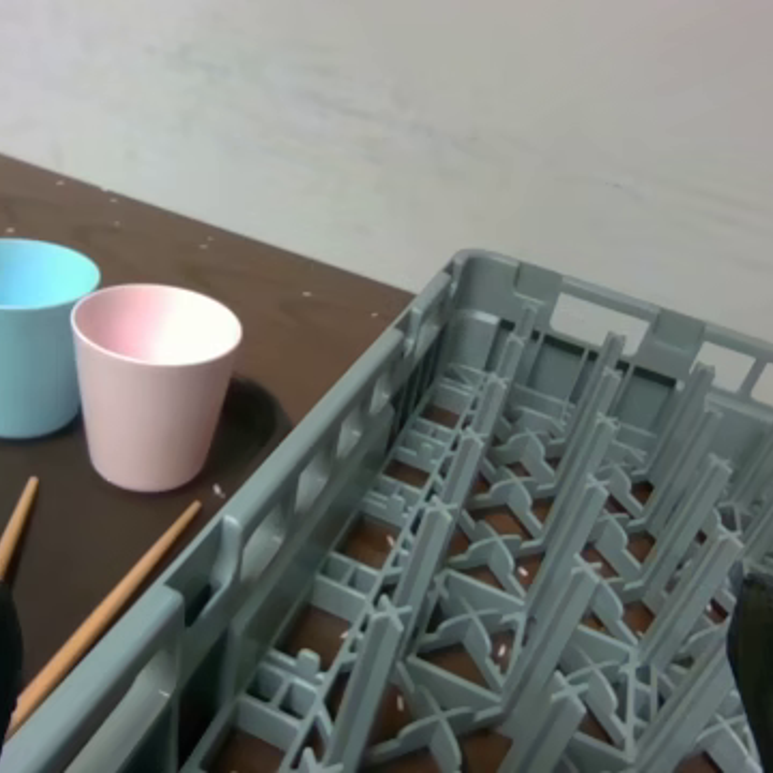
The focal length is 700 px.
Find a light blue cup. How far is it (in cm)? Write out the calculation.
Position in the image: (7, 282)
Endpoints: (12, 239), (12, 436)
Span in the image = 436 - 239 = 197 px
Real span ≈ 10.2 cm
Depth = focal length · real span / span in the image = 700 · 10.2 / 197 = 36.2 cm
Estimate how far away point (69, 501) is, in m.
0.325
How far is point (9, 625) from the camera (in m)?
0.087
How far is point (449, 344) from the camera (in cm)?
47.1
